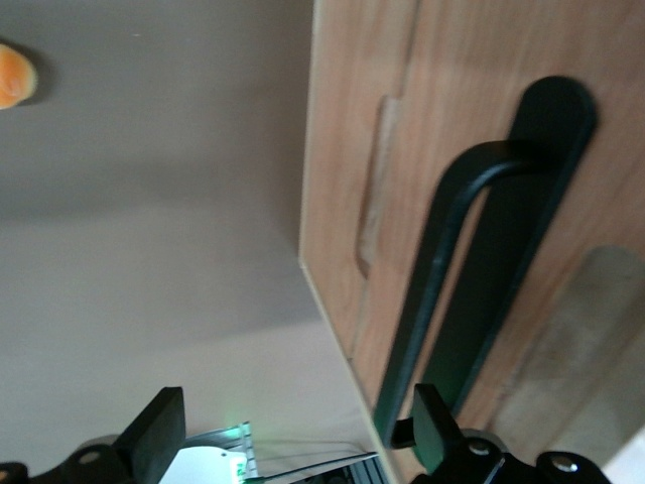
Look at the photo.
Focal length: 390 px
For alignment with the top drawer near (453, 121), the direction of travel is right.
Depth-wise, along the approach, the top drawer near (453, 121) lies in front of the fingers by 1 in.
